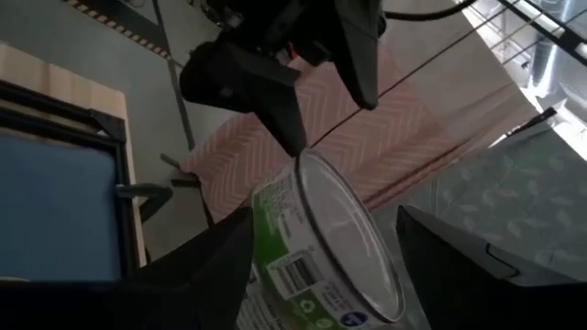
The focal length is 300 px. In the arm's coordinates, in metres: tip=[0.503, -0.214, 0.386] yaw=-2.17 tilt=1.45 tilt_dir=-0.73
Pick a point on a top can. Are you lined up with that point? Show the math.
Top can: at (320, 243)
Going straight down, the gripper lands at: (301, 232)
Error right in the image ≈ 0.006 m
Error up in the image ≈ -0.005 m
Image right, in the arm's axes = (cos(yaw), sin(yaw)) = (cos(-2.17), sin(-2.17)) = (-0.564, -0.826)
Image up, in the arm's axes = (-sin(yaw), cos(yaw)) = (0.826, -0.564)
Move = error right × image right + error up × image up = 0.006 × (-0.564, -0.826) + (-0.005) × (0.826, -0.564) = (-0.008, -0.002) m
Target = tip + move = (0.503, -0.214) + (-0.008, -0.002) = (0.495, -0.216) m
Length of the move = √((-0.008)² + (-0.002)²) = 0.008 m
Lined up (within 0.02 m)? 0.008 < 0.02, so yes
